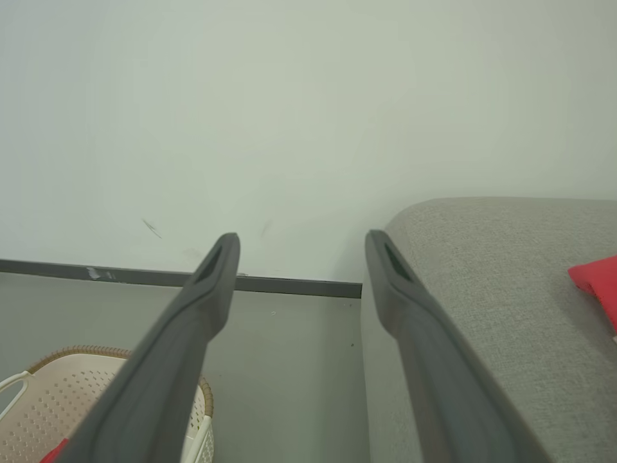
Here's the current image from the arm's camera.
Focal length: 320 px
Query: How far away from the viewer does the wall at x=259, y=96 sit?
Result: ~48.3 cm.
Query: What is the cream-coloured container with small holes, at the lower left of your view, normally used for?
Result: It is normally used for holding or carrying things such as laundry or household items.
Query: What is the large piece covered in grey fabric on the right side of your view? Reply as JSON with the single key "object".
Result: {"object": "sofa or similar upholstered furniture"}
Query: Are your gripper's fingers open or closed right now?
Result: Open
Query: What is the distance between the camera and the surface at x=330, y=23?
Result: ~41.9 cm.
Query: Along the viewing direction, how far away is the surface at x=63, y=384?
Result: ~44.6 cm.
